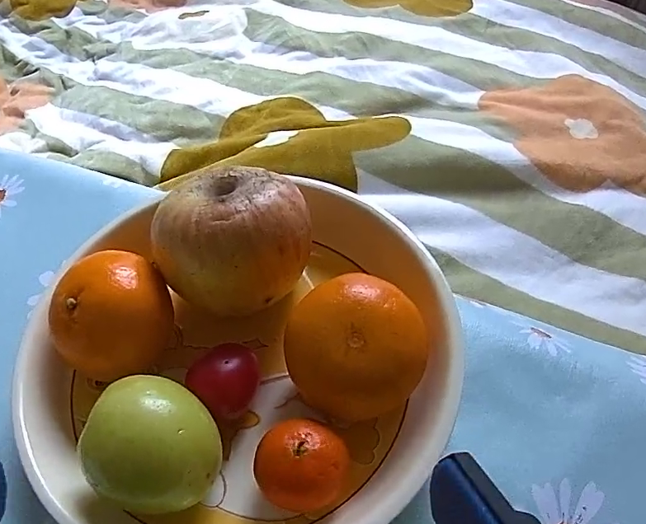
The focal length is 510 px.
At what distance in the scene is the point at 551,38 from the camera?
0.751 metres

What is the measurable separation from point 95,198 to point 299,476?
0.801 feet

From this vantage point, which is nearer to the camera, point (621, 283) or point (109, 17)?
point (621, 283)

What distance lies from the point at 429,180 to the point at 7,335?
440 mm

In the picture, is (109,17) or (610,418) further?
(109,17)

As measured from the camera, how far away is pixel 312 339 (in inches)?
7.43

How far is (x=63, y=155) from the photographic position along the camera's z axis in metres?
0.684

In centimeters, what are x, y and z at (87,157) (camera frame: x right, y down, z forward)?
(-32.7, -15.6, 65.7)

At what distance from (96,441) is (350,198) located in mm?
161

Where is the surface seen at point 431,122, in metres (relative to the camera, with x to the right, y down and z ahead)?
(0.137, -0.171, 0.598)

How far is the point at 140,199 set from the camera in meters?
0.317

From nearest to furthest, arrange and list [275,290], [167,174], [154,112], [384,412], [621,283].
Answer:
[384,412] < [275,290] < [621,283] < [167,174] < [154,112]

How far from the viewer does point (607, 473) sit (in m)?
0.191

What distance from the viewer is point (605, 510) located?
0.181m

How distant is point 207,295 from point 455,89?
0.588 meters

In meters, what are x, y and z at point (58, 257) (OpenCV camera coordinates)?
(-0.165, -0.005, 0.288)

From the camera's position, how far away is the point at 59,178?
338 millimetres

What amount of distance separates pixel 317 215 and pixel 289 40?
0.632 metres

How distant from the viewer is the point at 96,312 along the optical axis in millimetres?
193

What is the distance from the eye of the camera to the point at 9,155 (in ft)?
1.208

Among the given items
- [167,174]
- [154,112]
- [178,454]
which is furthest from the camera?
[154,112]

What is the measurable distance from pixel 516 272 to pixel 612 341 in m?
0.121

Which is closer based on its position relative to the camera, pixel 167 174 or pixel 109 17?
pixel 167 174
